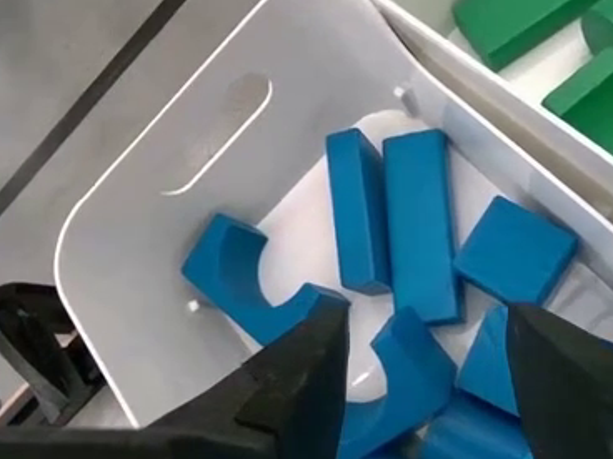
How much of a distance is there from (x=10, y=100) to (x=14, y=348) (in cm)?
184.4

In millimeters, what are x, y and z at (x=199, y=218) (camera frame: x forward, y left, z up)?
(222, 42, 4)

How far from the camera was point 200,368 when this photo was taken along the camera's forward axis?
0.648ft

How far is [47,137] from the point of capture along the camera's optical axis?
1724 mm

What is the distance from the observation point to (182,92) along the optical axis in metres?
0.18

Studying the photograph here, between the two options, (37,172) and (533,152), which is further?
(37,172)

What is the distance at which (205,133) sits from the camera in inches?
7.80

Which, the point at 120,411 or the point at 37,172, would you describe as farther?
the point at 37,172

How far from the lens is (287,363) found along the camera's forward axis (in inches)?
3.10

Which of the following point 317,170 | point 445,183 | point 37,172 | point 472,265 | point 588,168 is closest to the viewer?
point 588,168

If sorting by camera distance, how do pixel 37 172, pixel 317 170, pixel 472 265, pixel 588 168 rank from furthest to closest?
pixel 37 172 > pixel 317 170 > pixel 472 265 > pixel 588 168

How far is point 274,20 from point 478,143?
7.8cm

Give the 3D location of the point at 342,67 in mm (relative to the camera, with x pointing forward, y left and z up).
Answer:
(204, -14, 61)

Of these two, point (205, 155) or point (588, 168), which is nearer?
point (588, 168)

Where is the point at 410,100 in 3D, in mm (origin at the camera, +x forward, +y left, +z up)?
(214, -42, 52)

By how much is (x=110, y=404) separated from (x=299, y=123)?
6.18 inches

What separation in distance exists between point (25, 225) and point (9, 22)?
766 millimetres

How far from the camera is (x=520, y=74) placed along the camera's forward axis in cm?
21.2

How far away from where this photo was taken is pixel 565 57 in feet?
0.67

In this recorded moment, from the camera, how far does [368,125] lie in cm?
23.0

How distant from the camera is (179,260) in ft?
0.74

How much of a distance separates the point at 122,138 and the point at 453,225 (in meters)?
1.52

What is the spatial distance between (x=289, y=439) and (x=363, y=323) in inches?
6.05
